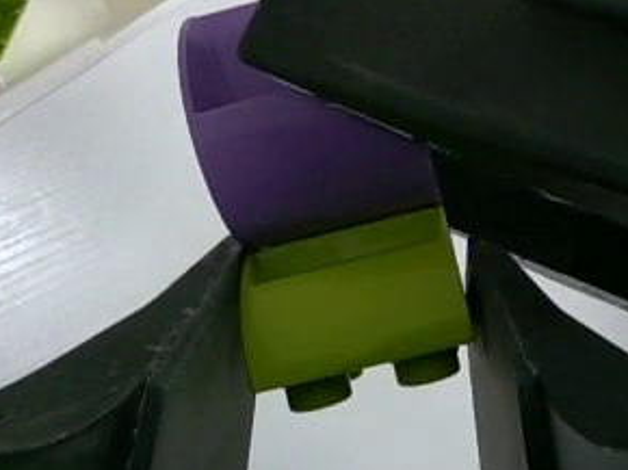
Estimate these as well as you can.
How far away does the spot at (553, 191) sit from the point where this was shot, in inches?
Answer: About 4.3 inches
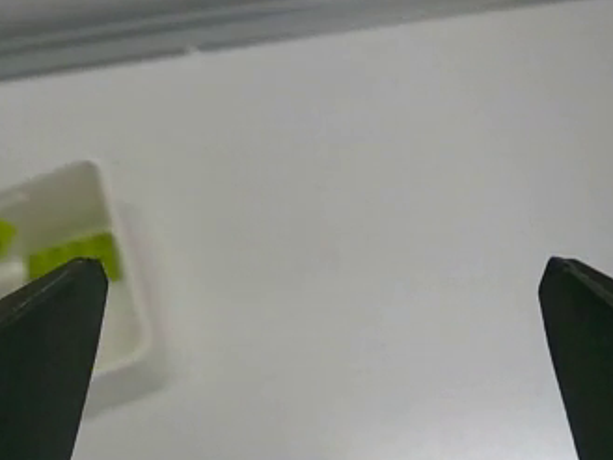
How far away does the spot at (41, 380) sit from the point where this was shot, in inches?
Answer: About 4.7 inches
